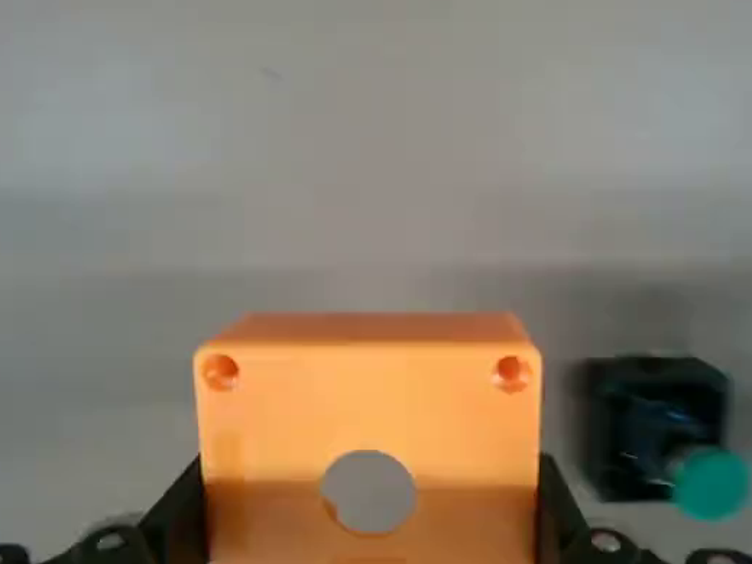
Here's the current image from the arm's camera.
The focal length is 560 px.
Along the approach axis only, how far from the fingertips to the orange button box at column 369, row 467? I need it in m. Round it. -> That'd be 0.18 metres.
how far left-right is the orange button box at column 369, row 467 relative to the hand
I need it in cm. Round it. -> Roughly 2 centimetres to the left.
